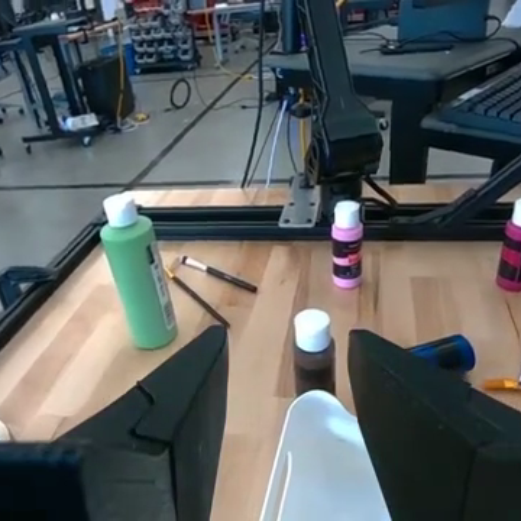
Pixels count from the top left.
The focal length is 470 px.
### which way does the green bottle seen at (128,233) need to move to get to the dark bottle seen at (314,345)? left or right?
right

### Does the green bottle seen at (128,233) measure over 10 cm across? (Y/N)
N.

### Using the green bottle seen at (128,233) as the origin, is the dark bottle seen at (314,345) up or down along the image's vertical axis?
down

